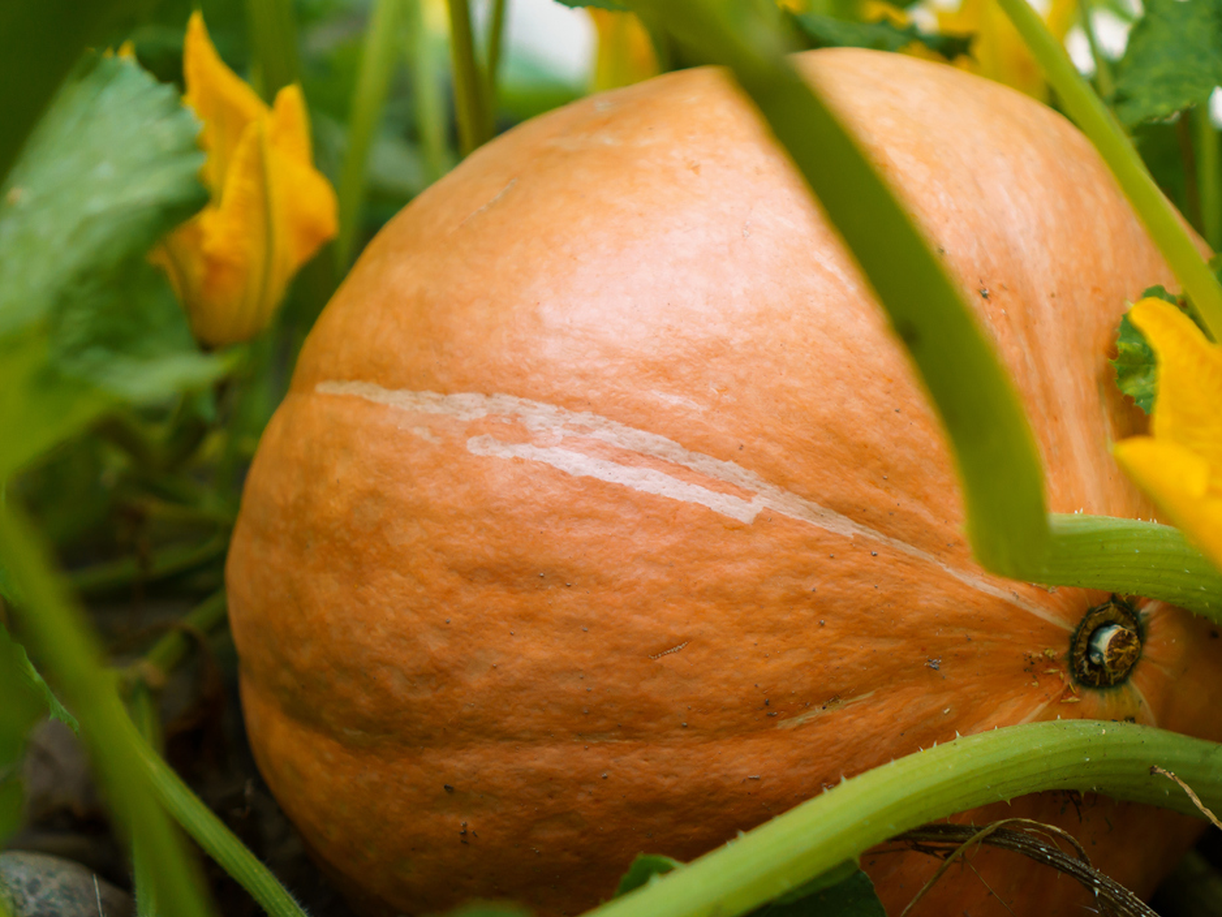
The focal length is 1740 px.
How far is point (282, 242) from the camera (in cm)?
67.9
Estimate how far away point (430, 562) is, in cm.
56.8
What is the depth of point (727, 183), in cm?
59.1
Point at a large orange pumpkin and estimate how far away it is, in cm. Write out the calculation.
Pixel: (693, 515)
Opposite edges: (236, 637), (1127, 408)
Size in pixels = √((1127 - 236)² + (637 - 408)²) = 920 px
Actual size ≈ 30.3 cm
Distance from the camera = focal length × actual size / size in pixels = 1740 × 30.3 / 920 = 57.3 cm
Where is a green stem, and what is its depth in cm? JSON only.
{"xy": [937, 793], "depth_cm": 49.5}
